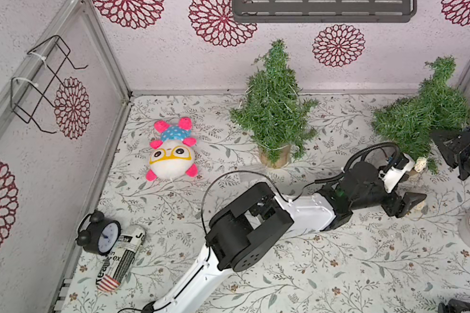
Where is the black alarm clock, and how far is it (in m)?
(90, 227), 0.844 m
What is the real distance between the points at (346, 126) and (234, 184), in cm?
40.7
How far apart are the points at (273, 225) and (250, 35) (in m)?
0.703
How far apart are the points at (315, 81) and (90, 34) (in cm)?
72.7
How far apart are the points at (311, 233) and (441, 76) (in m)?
0.494
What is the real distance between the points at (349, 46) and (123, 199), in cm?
82.2
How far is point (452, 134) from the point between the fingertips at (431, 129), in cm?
4.5
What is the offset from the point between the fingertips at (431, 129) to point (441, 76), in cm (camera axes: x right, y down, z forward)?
3.1, -11.5, 2.1
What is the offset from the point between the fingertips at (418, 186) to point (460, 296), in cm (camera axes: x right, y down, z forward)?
7.9, 24.7, -4.5
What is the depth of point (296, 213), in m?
0.617
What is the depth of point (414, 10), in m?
0.927
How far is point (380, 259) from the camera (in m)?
0.874
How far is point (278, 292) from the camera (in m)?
0.823
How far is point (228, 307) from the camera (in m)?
0.809
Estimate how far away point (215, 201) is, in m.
0.973
